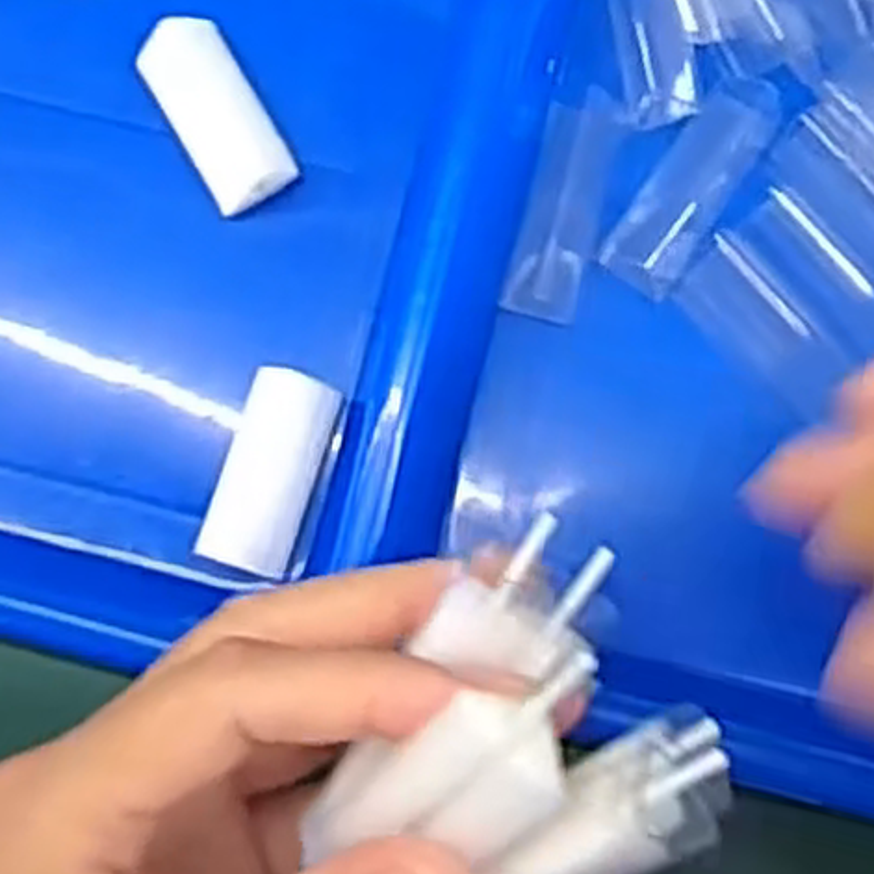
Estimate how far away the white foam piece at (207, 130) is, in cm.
33.0
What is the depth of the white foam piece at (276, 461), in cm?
31.5
